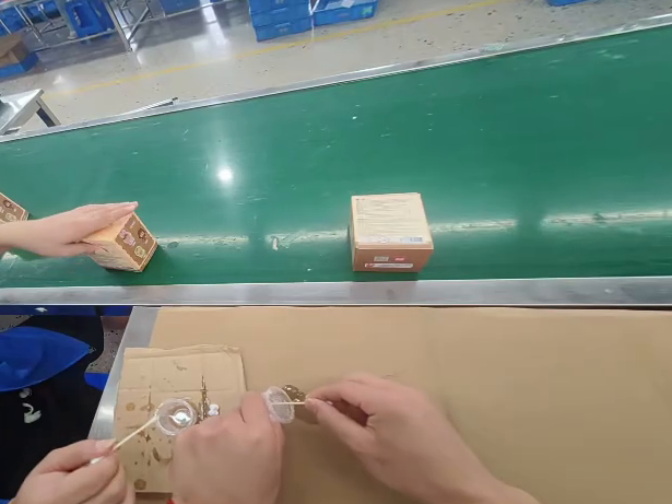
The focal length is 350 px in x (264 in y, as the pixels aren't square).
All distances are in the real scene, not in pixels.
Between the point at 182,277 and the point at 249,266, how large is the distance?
3.80 inches

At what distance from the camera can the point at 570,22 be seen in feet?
7.423

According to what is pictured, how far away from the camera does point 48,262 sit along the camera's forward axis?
0.466m

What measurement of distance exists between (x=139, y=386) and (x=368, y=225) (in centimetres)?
35.0

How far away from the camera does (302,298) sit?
44.6 cm

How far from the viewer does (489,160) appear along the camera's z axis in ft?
2.028

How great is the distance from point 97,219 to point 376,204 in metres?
0.338

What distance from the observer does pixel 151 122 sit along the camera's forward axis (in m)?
0.700

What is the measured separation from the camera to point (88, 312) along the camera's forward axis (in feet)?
1.953

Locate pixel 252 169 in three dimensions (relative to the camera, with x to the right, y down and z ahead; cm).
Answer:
(-13.9, -19.3, 60.5)

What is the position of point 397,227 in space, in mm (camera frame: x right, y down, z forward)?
(60, -35, 432)

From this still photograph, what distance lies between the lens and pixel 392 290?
0.465 metres

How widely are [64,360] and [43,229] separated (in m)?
0.389

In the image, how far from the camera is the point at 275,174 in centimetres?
59.4

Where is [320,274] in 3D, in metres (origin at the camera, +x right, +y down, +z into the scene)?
(-0.021, 0.039, 0.471)

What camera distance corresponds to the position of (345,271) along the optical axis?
477 mm
